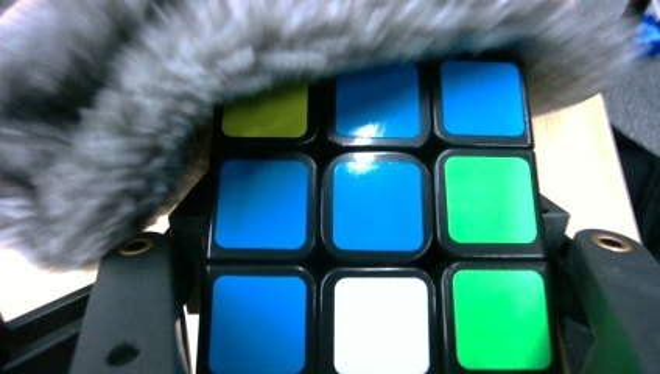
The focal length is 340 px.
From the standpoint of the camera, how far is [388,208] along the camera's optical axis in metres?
0.070

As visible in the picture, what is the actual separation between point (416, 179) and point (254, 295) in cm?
4.1

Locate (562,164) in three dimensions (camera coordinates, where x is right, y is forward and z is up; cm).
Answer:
(13.1, 18.9, 1.3)

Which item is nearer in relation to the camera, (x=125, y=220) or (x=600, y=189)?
(x=125, y=220)

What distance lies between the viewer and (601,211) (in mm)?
172

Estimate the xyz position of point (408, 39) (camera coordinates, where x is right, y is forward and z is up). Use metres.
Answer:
(0.019, 0.080, 0.035)

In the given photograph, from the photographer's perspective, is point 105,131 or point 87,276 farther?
point 87,276

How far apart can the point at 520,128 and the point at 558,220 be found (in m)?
0.023

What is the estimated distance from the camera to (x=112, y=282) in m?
0.061

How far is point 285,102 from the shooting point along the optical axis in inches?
2.93

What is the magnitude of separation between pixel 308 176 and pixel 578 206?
0.170m

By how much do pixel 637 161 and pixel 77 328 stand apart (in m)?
0.367

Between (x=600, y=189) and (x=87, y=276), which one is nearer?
(x=600, y=189)

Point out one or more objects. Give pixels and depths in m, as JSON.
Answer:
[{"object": "puzzle cube", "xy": [379, 217], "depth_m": 0.070}]

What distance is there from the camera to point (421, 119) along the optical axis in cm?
7.4

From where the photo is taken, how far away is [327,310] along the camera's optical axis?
0.067 metres

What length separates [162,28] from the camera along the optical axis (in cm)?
7.0

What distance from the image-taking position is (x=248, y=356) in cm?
6.6
